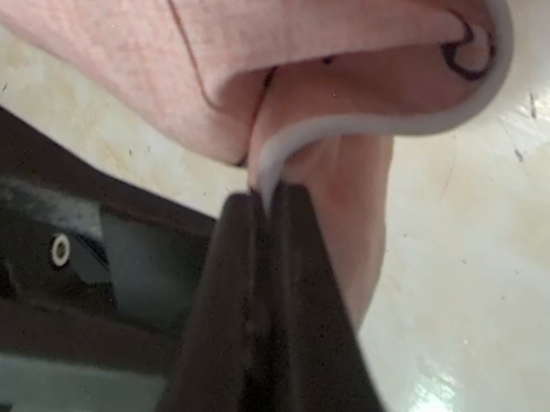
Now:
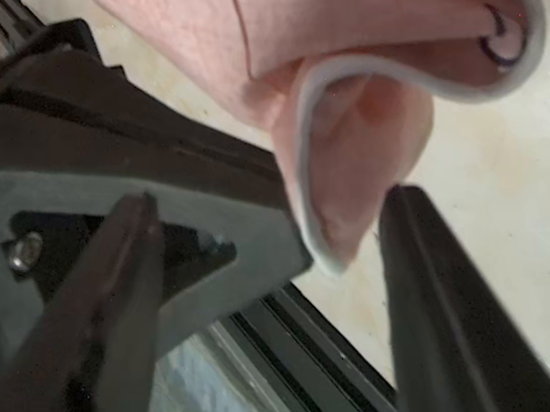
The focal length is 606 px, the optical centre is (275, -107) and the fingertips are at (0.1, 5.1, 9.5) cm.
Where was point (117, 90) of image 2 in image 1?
[22, 146]
